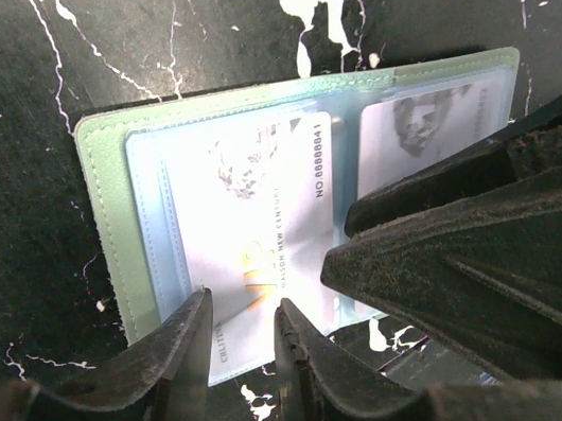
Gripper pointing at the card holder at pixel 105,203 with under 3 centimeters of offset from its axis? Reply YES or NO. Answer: NO
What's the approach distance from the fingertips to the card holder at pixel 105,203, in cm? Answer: 1.2
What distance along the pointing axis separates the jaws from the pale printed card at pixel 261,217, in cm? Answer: 2.2
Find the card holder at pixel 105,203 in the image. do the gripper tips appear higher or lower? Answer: lower
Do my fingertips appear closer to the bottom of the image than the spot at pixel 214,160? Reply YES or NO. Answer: YES
